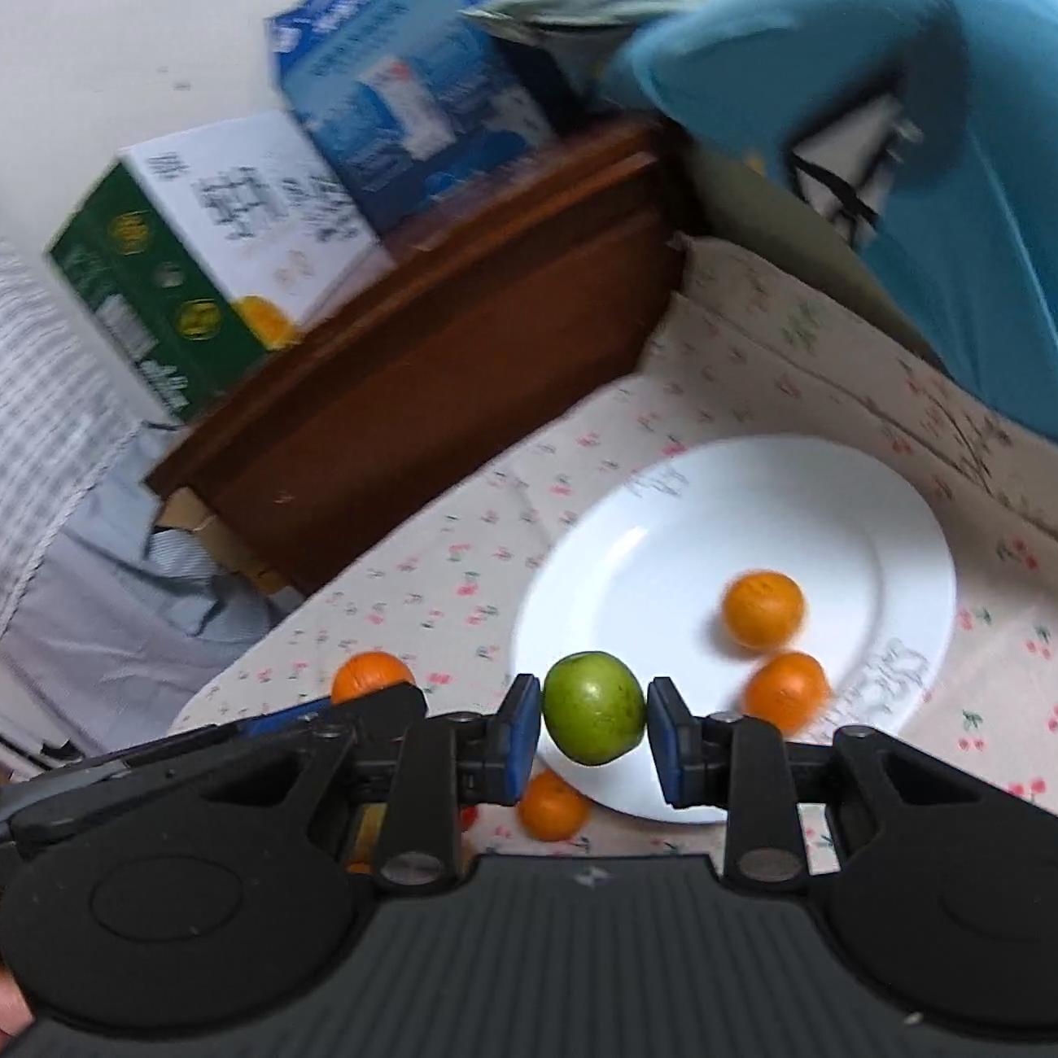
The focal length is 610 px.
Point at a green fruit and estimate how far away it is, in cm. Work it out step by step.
Location: (591, 692)
Opposite edges: (568, 657), (618, 757)
Apparent span = sqrt((618 - 568)**2 + (757 - 657)**2) = 112 px
True span ~ 2.7 cm
Distance from the camera = focal length * true span / apparent span = 610 * 2.7 / 112 = 14.7 cm
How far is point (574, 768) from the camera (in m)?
0.24
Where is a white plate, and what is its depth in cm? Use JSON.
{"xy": [631, 585], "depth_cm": 30.6}
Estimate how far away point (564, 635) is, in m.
0.30
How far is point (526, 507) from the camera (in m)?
0.40
